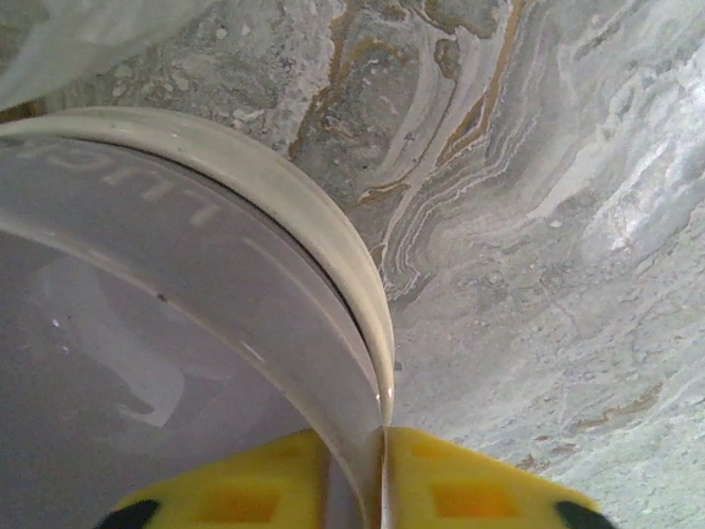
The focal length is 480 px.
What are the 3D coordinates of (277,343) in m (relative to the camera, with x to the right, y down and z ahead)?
(-0.010, 0.010, 0.062)

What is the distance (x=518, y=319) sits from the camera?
0.517 feet

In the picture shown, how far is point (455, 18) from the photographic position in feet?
0.392

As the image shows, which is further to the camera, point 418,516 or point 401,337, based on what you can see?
point 401,337

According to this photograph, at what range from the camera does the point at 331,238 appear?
9.5 centimetres

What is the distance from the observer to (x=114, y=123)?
7.9 centimetres

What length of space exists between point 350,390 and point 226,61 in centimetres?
10.1

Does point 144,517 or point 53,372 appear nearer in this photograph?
point 144,517

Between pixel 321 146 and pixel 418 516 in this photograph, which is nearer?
pixel 418 516

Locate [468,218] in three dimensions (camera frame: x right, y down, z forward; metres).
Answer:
(0.035, -0.014, 0.143)

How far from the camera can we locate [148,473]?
0.130m

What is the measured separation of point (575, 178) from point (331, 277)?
0.086m

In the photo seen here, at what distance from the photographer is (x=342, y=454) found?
0.069m

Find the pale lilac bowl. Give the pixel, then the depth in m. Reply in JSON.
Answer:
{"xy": [138, 349], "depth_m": 0.127}

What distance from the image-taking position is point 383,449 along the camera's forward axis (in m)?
0.083

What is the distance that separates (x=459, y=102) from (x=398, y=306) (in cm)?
6.7

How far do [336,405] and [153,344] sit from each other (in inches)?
3.03

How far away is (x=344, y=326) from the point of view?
80mm
